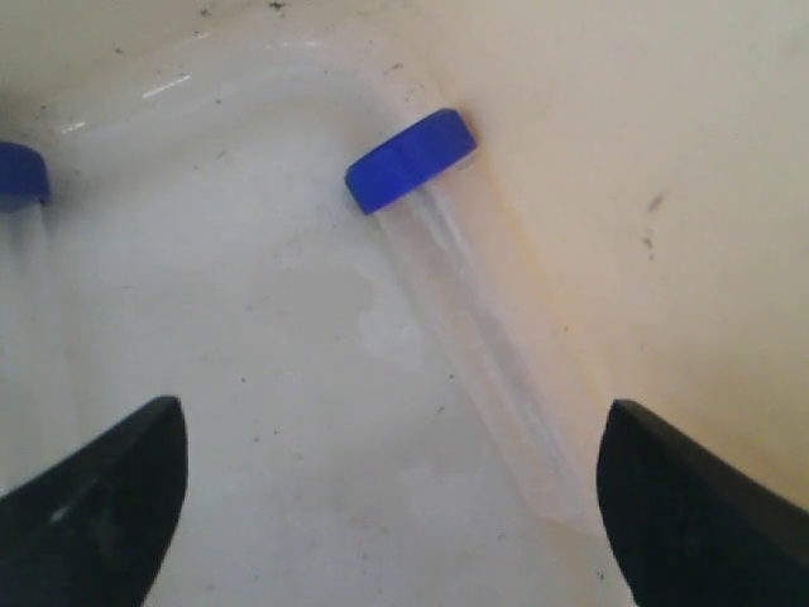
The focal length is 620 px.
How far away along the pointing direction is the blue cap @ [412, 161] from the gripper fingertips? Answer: 4.5 centimetres
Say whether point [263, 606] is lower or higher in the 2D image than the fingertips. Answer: lower
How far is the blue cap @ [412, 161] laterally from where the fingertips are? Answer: right by 0.3 centimetres
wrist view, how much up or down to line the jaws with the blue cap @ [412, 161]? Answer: up by 4.6 centimetres
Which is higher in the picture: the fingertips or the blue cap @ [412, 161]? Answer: the blue cap @ [412, 161]
